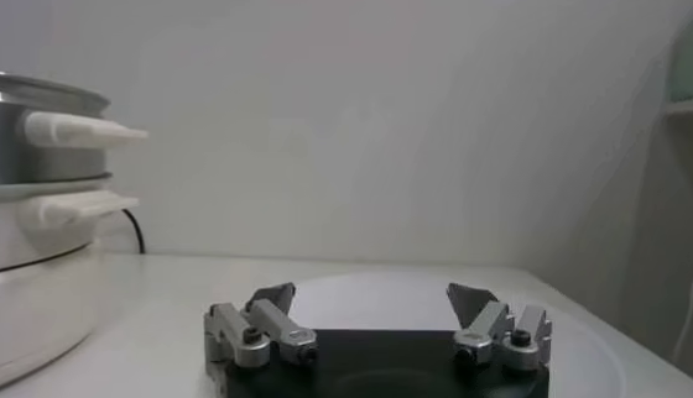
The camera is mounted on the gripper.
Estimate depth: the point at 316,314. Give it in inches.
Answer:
~16.6 inches.
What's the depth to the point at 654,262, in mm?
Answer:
~717 millimetres.
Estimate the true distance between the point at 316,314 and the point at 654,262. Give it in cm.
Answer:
~65.2 centimetres.
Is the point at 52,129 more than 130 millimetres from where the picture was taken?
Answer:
Yes.
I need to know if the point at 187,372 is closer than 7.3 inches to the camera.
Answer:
No.
